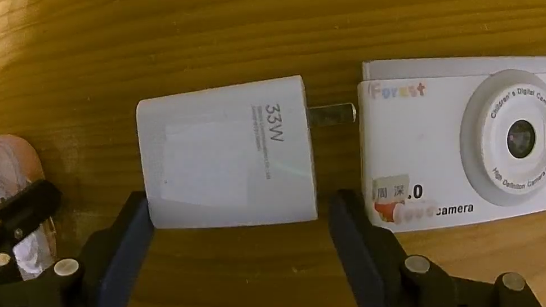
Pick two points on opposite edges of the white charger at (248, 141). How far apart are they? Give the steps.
Physical span ≈ 4.3 cm
Opposite edges: (241, 84), (259, 224)
Apparent span = √((259 - 241)² + (224 - 84)²) = 141 px
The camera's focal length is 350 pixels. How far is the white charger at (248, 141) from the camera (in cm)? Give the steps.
Depth = focal length × physical span / apparent span = 350 × 4.3 / 141 = 10.7 cm
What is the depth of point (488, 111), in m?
0.090
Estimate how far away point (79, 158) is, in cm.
15.0
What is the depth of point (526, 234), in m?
0.104
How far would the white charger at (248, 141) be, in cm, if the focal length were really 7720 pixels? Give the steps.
Depth = focal length × physical span / apparent span = 7720 × 4.3 / 141 = 235.4 cm
